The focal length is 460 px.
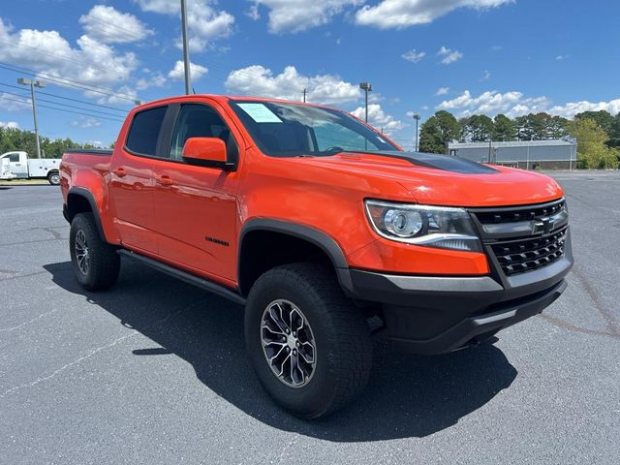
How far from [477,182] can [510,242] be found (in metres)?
0.34

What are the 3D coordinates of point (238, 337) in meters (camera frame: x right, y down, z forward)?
(-0.60, 0.89, 3.90)

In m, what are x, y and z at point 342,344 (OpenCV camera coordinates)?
(0.17, 0.58, 2.39)

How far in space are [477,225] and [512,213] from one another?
28 centimetres

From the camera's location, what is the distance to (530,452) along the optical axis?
7.79 ft

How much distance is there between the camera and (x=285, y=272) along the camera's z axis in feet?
8.71

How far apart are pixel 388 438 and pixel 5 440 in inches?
81.5

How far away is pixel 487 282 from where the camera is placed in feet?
7.18

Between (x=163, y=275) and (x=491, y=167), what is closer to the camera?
(x=491, y=167)

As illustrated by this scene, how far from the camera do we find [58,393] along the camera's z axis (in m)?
2.97

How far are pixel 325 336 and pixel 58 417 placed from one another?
1.67m

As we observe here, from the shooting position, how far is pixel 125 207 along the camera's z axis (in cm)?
432

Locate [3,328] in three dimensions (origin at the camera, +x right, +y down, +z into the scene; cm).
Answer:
(-270, 85, 407)

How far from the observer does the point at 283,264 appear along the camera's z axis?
9.39 ft

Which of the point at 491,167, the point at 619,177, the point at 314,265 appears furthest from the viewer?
the point at 619,177

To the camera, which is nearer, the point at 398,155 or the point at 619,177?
the point at 398,155

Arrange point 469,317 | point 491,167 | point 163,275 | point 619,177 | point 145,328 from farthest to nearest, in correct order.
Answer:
point 619,177 → point 163,275 → point 145,328 → point 491,167 → point 469,317

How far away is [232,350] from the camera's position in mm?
3645

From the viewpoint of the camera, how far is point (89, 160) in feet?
16.1

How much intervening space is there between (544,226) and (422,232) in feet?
2.62

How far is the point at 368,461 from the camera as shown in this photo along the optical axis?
7.64 ft

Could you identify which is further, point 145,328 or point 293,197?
point 145,328

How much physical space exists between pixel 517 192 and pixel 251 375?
6.88 ft
